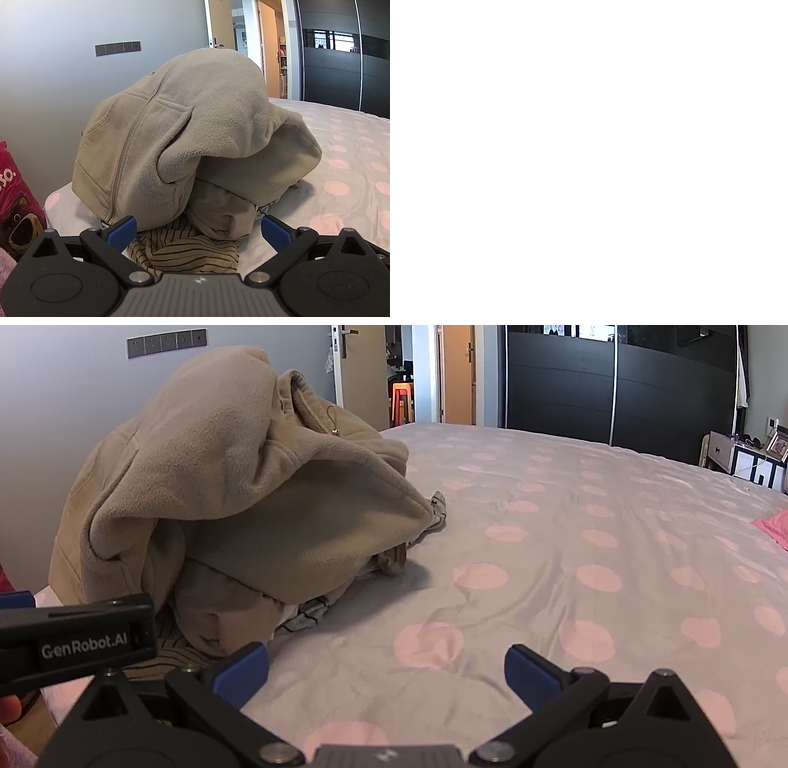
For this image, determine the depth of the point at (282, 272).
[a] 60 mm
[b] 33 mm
a
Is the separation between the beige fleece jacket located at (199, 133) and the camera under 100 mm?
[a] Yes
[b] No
b
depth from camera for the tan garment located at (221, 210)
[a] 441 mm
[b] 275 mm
b
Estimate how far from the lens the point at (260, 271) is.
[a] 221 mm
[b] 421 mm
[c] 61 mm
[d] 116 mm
c
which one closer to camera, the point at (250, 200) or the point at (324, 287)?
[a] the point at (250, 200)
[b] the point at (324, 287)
b
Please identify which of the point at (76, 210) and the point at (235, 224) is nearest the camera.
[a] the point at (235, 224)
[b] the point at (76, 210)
a
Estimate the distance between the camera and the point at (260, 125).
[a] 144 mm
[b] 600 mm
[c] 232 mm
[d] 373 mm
c
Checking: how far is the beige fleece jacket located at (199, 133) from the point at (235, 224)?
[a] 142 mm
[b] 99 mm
a
